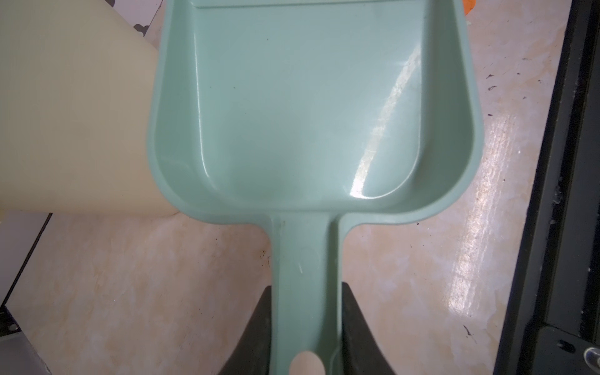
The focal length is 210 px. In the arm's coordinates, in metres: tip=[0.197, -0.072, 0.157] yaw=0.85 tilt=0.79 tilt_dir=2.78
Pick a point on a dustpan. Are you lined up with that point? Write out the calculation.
Dustpan: at (308, 113)
Where the gripper would land, going straight down: (300, 300)
Error right in the image ~ 0.005 m
Error up in the image ~ 0.088 m
Image right, in the arm's axes = (cos(yaw), sin(yaw)) = (cos(0.85), sin(0.85)) = (0.660, 0.751)
Image up, in the arm's axes = (-sin(yaw), cos(yaw)) = (-0.751, 0.660)
Move = error right * image right + error up * image up = 0.005 * (0.660, 0.751) + 0.088 * (-0.751, 0.660) = (-0.063, 0.062) m
Goal = tip + move = (0.197, -0.072) + (-0.063, 0.062) = (0.134, -0.010) m
Distance to move = sqrt((-0.063)**2 + 0.062**2) = 0.088 m
Lined up (within 0.02 m)? 0.088 >= 0.02, so no
